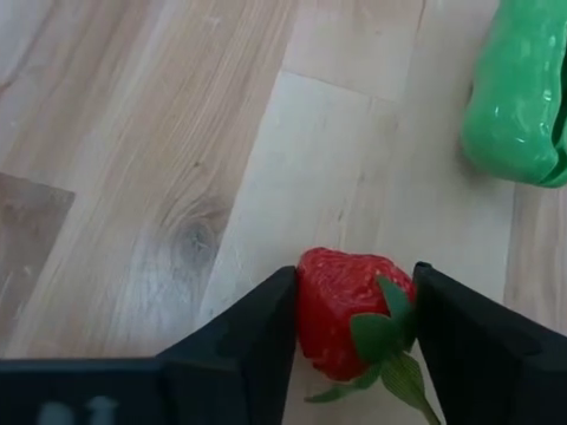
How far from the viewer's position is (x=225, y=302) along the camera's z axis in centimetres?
10.9

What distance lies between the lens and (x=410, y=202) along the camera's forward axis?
0.392ft

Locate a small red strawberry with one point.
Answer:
(341, 309)

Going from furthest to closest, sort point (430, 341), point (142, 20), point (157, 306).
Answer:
point (142, 20), point (157, 306), point (430, 341)

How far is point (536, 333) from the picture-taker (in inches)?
2.43

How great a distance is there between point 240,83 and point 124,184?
0.160 ft

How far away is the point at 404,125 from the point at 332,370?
82mm

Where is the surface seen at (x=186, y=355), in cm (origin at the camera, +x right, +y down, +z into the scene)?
(-1.5, 2.2, 6.1)

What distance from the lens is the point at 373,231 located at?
11.6 cm

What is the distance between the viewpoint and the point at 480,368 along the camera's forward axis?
2.57 inches

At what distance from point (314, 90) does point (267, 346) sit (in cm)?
8.9

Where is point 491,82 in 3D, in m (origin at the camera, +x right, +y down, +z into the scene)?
(0.061, -0.038, 0.107)

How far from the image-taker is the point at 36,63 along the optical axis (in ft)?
0.418

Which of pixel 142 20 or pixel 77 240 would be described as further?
pixel 142 20

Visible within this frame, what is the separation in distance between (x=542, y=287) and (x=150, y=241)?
0.121 meters

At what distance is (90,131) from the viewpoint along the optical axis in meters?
0.122

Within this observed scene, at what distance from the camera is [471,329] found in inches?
2.66
